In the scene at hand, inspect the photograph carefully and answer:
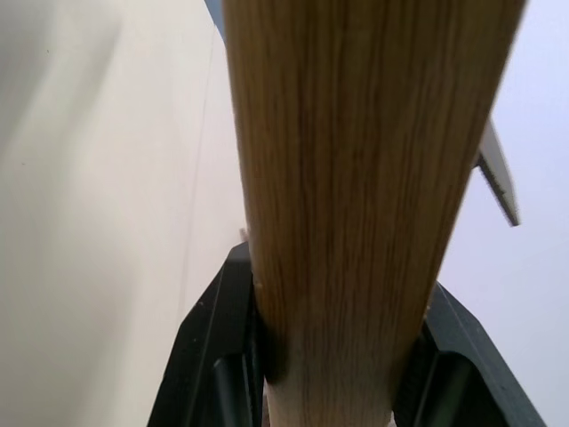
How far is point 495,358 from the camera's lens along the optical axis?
0.194 ft

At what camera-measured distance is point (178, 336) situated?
2.40 inches

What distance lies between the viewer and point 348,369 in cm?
6.5

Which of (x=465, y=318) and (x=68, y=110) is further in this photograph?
(x=68, y=110)

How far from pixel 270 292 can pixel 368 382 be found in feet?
0.09

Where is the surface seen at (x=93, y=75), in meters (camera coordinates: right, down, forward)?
(-0.132, -0.098, 0.246)

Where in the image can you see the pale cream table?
(98, 223)

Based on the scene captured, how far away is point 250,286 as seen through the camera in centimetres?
6.9

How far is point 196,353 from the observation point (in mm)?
58

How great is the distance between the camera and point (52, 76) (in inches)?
8.21

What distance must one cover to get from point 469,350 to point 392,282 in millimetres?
19

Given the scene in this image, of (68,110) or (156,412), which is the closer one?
(156,412)

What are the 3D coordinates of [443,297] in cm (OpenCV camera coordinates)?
(3.2, 1.7, 6.8)

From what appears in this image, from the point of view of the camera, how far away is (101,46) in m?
0.26

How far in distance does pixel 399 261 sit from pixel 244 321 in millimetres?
28

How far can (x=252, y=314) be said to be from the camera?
0.07 metres
